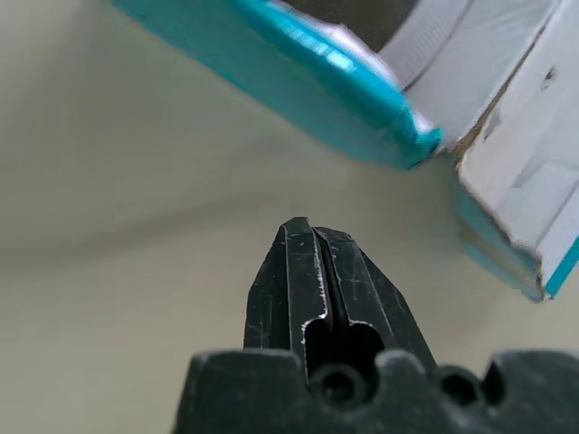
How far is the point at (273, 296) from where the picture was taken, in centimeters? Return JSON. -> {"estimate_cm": 6.7}
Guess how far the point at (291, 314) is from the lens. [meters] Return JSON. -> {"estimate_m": 0.061}
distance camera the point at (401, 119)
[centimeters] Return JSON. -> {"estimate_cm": 7.5}
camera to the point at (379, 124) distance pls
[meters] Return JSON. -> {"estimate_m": 0.075}
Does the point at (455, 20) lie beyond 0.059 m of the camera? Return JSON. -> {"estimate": true}
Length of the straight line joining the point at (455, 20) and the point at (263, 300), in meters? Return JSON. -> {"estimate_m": 0.113}
